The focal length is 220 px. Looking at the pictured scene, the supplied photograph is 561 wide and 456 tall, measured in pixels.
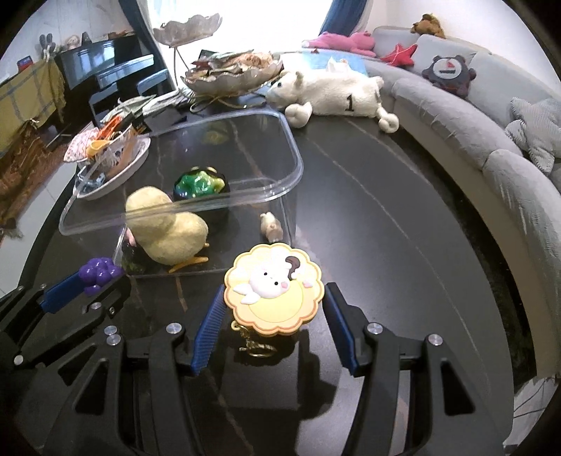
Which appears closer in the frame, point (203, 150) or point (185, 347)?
point (185, 347)

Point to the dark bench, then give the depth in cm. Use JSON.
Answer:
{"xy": [386, 228], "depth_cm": 21.9}

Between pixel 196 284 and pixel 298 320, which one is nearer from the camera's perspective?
pixel 298 320

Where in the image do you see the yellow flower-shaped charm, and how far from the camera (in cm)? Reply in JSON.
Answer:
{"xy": [274, 291], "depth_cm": 11.2}

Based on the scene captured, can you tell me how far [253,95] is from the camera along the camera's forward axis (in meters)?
0.544

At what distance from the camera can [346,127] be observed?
1.248 feet

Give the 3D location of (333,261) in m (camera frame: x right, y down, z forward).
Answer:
(0.057, 0.032, 0.200)

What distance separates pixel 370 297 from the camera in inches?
6.81

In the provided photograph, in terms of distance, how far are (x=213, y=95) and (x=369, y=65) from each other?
4.195 feet

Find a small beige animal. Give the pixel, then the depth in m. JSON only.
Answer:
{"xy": [272, 226], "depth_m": 0.202}

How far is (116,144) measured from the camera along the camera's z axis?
0.300m

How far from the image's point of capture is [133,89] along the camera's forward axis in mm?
1330

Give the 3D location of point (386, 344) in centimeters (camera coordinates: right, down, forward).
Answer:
(4.1, 4.3, 6.3)

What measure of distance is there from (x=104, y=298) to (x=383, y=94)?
143.9cm

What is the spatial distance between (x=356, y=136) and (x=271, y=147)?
0.209m

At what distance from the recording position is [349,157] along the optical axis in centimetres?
31.1

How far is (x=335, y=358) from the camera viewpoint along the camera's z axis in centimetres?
14.3

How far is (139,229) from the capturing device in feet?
0.480

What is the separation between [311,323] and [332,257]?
6.9 cm

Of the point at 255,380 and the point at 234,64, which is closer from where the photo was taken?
the point at 255,380
